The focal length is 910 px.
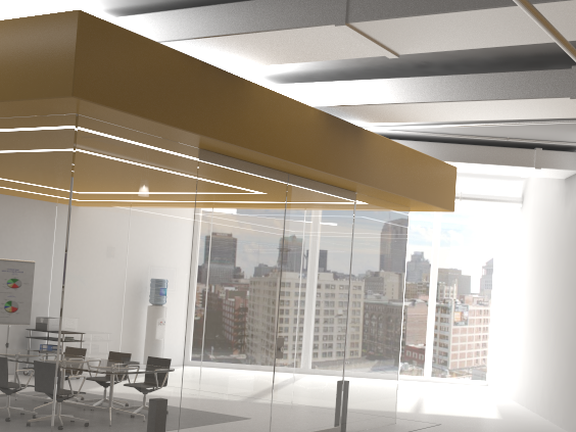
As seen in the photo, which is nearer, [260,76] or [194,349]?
[194,349]

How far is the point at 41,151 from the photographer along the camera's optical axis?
26.8 feet

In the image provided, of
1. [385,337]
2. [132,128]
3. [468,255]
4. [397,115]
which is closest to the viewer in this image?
[132,128]

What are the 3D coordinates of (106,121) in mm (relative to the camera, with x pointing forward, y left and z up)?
(8245, 1618, 846)

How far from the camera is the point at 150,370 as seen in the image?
8.82 metres

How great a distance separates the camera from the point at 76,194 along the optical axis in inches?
315

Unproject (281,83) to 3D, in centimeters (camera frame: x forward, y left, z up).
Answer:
(1158, 8, 168)

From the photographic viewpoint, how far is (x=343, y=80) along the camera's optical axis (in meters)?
11.2

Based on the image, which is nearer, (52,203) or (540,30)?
(540,30)

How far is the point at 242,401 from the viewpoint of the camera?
10.1 metres

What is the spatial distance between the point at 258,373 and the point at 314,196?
2.38 m

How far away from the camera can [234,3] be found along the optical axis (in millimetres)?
8171

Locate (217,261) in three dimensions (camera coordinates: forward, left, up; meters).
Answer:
(9.72, 0.76, -0.49)

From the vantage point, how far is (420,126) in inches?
532

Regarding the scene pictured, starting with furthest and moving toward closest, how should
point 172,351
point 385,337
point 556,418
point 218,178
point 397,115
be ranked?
point 556,418, point 385,337, point 397,115, point 218,178, point 172,351

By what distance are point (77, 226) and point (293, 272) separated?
3.61 metres

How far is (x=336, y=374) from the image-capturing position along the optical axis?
11.9 metres

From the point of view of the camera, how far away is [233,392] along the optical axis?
32.8 feet

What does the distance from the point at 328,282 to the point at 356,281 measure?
2.51ft

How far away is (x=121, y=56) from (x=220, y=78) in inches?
54.2

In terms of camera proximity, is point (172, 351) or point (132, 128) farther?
point (172, 351)

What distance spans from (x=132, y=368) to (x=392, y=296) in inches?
221

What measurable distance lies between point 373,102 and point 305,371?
346cm
